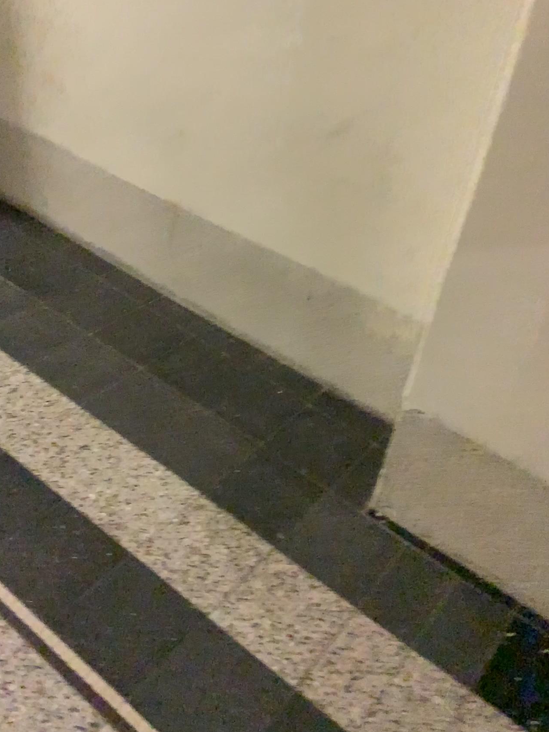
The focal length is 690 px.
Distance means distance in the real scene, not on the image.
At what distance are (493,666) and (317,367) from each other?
0.82 meters

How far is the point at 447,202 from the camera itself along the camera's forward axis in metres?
1.37

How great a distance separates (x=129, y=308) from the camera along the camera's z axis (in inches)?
78.8

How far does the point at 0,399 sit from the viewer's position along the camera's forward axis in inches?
65.2

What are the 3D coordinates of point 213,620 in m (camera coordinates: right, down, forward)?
(-0.11, 0.47, 1.28)

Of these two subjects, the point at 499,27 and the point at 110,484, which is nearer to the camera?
the point at 499,27

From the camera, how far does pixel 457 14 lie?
1.20m

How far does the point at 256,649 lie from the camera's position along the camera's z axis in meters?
1.25

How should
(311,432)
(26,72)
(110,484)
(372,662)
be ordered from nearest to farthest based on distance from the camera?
(372,662) < (110,484) < (311,432) < (26,72)

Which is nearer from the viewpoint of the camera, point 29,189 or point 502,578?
point 502,578

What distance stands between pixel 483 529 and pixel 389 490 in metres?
0.21

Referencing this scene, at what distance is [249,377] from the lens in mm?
1829

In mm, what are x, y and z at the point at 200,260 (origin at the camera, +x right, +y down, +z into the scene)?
(-204, -293, 1907)

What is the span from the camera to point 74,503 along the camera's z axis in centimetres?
145

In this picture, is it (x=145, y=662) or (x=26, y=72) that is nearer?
(x=145, y=662)

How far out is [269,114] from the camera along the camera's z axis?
155cm

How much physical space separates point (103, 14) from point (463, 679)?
5.65 feet

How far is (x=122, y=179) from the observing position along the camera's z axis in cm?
197

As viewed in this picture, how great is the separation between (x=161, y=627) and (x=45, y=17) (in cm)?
162

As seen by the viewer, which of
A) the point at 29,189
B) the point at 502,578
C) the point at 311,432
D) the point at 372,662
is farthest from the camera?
the point at 29,189

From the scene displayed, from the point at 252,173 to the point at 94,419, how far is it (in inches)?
27.7

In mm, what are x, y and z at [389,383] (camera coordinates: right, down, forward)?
(281, 43, 1689)

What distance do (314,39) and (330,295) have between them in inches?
22.7
